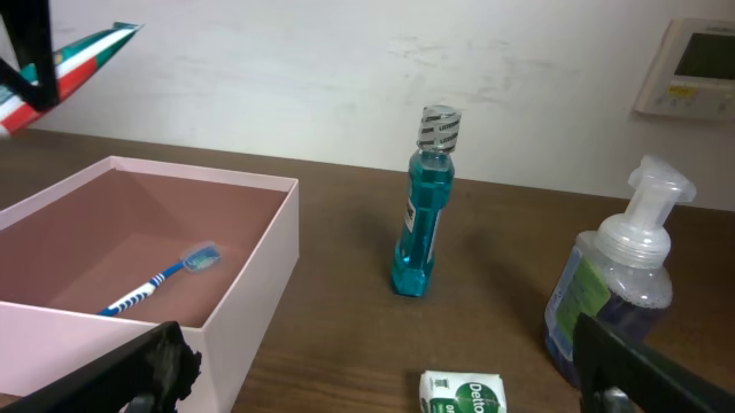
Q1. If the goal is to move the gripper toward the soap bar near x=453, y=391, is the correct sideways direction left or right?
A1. Right.

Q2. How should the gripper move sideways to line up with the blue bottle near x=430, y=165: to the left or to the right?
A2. Right.

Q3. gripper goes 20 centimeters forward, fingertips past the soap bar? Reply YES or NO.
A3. YES.

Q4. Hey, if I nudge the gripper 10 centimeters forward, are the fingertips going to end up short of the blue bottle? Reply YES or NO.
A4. YES.

